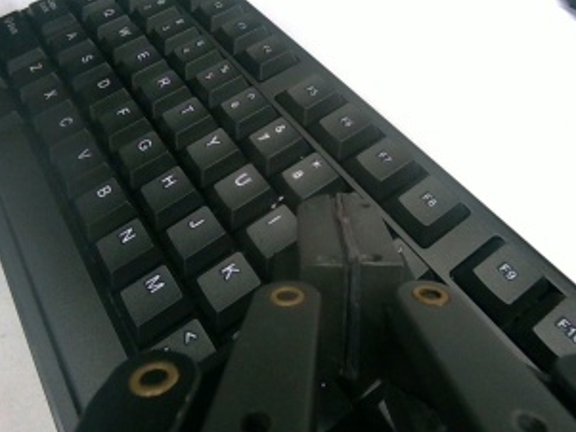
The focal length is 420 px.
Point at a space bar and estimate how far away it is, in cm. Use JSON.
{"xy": [88, 350], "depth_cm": 10.7}
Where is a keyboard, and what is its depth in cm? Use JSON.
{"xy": [157, 125], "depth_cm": 15.0}
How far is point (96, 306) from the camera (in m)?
0.113
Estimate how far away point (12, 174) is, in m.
0.140
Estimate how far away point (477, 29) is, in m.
0.191
